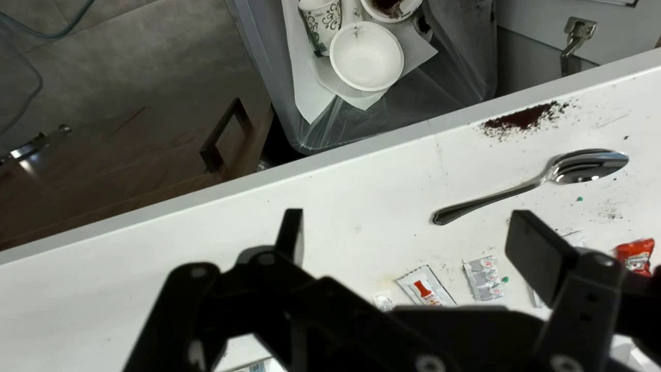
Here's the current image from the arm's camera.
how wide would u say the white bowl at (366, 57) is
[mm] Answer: I'd put it at 154 millimeters.
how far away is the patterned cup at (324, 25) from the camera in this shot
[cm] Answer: I'd say 78.2 centimeters.
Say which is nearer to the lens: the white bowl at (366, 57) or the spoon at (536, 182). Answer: the spoon
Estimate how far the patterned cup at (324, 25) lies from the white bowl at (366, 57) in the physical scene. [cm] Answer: 11.0 centimeters or so.
